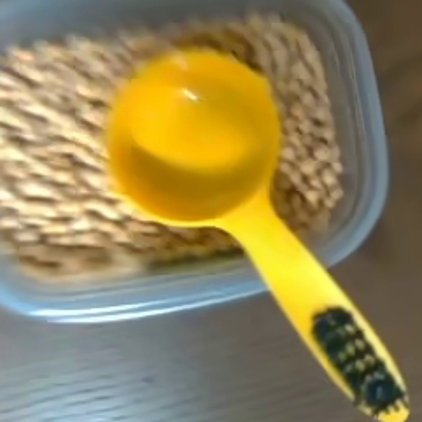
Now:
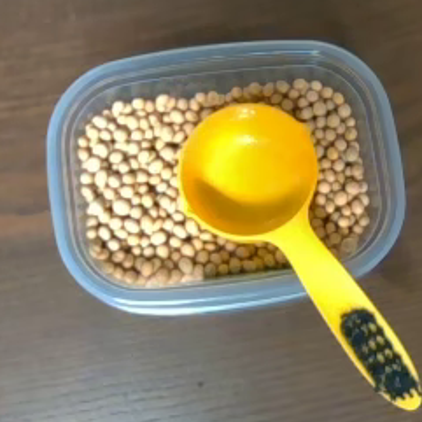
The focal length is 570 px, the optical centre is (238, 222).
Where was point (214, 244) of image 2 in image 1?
[155, 226]
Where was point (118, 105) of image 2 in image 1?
[18, 52]
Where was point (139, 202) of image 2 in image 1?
[55, 178]
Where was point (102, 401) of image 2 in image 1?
[33, 408]
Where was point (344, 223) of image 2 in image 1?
[312, 196]
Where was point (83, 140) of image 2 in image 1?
out of view
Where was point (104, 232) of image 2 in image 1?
[9, 219]
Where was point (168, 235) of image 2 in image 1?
[97, 218]
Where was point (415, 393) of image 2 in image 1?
[401, 404]
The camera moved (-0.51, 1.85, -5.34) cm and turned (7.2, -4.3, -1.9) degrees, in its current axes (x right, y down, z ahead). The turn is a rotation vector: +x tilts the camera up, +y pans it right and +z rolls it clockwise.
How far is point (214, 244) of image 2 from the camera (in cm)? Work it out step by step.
Match in image 1: (155, 226)
Lens distortion: small
With the camera's turn undone = (155, 226) rotated by (-7.2, 4.3, 1.9) degrees = (197, 296)
Parallax in y = 296 − 244 = 52 px
Pixels from centre = 296 − 222 = 74 px
Depth = (focal length × move down − pixels from centre × move ahead) ÷ parallax = (570 × 1.85 − 74 × (-5.34)) ÷ 52 = (1054.5 − (-395.16)) ÷ 52 = 1449.66 ÷ 52 = 27.9 cm
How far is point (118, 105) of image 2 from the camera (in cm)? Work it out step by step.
Match in image 1: (18, 52)
Lens distortion: small
With the camera's turn undone = (18, 52) rotated by (-7.2, 4.3, 1.9) degrees = (76, 125)
Parallax in x = 76 − 118 = -42 px
Pixels from centre = 76 − 238 = -162 px
Depth = (focal length × move right − pixels from centre × move ahead) ÷ parallax = (570 × (-0.51) − (-162) × (-5.34)) ÷ (-42) = (-290.7 − 865.08) ÷ (-42) = -1155.78 ÷ (-42) = 27.5 cm
